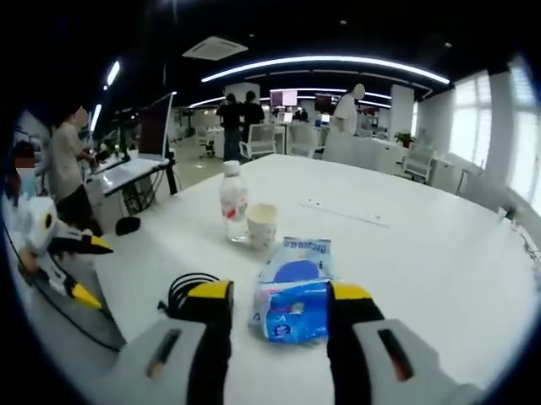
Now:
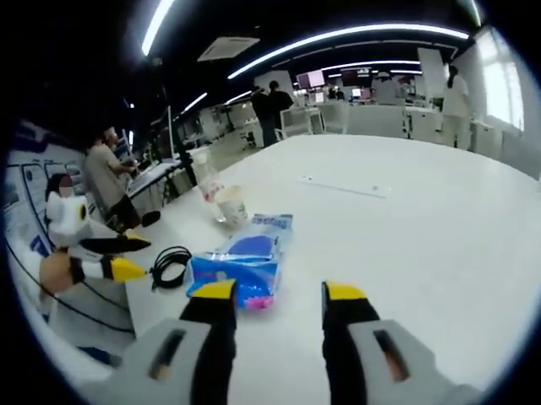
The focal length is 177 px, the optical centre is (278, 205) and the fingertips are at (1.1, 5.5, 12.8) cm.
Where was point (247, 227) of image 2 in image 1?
[278, 250]
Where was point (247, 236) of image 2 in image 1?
[289, 261]
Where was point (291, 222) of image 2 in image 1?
[329, 247]
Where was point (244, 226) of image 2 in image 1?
[274, 249]
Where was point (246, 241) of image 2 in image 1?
[290, 267]
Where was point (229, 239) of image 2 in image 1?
[267, 264]
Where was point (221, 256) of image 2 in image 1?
[276, 285]
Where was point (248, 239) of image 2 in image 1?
[291, 264]
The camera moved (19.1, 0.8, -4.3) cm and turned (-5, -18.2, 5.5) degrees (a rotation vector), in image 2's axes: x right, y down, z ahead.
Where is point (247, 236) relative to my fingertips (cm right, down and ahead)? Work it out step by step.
In image 1: (289, 261)
Lens distortion: small
Without the rotation = (289, 261) rotated by (5, 18.2, -5.5) degrees = (353, 244)
Parallax in x = 353 - 247 = 106 px
Pixels from centre = 353 - 278 = 75 px
Depth = (focal length * move right - pixels from centre * move ahead) / parallax = (177 * 19.1 - 75 * (-4.3)) / 106 = (3380.7 - (-322.5)) / 106 = 3703.2 / 106 = 34.9 cm
Right of the camera: about -6.2 cm
Down from the camera: about 6.3 cm
Offset = (right, down, depth) - fingertips = (-6.2, 6.3, 34.9) - (1.1, 5.5, 12.8) = (-7.3, 0.8, 22.1) cm
Between the fingers? no
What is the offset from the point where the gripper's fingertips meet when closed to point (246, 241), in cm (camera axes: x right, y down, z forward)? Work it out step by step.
In image 1: (290, 267)
Lens distortion: small
Without the rotation = (290, 267) rotated by (5, 18.2, -5.5) degrees = (354, 250)
Parallax in x = 354 - 246 = 108 px
Pixels from centre = 354 - 278 = 76 px
Depth = (focal length * move right - pixels from centre * move ahead) / parallax = (177 * 19.1 - 76 * (-4.3)) / 108 = (3380.7 - (-326.8)) / 108 = 3707.5 / 108 = 34.3 cm
Right of the camera: about -6.3 cm
Down from the camera: about 7.2 cm
Offset = (right, down, depth) - fingertips = (-6.3, 7.2, 34.3) - (1.1, 5.5, 12.8) = (-7.4, 1.7, 21.5) cm
Between the fingers? no
